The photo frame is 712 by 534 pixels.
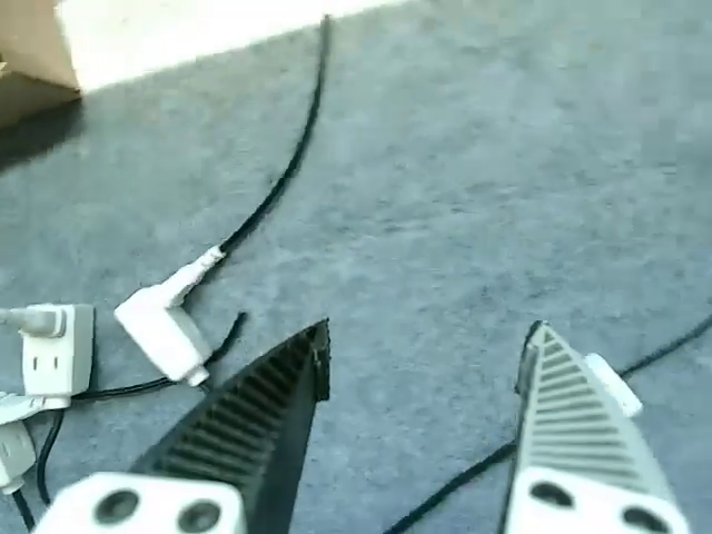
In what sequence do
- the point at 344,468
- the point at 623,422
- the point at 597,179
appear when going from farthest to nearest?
the point at 344,468 → the point at 597,179 → the point at 623,422

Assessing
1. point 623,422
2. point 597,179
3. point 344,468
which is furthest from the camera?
point 344,468

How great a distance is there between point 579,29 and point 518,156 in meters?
0.060

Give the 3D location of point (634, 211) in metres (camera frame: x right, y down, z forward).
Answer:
(0.129, -0.025, 0.234)

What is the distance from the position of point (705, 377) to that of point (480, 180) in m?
0.144

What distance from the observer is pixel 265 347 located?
27.3 cm

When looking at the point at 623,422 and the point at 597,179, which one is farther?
the point at 597,179

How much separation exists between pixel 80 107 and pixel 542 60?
0.233 metres

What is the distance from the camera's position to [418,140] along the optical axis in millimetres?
243

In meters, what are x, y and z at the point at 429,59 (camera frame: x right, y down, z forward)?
(0.035, -0.097, 0.236)

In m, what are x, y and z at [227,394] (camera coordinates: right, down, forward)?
(-0.025, 0.025, 0.100)

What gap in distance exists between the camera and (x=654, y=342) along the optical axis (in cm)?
24.2

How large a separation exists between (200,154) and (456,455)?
207 millimetres

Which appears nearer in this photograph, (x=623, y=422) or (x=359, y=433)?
(x=623, y=422)

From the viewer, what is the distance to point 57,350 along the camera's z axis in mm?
267

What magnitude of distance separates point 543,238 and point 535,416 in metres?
0.169

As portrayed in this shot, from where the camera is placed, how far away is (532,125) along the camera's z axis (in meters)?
0.235

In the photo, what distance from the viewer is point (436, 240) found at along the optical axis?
0.820 feet

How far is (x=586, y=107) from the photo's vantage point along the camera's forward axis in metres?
0.230

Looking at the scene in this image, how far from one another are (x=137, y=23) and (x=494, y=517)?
31.5 cm

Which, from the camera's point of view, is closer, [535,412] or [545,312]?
[535,412]

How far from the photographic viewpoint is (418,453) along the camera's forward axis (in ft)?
0.884

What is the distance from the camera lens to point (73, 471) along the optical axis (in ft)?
0.996
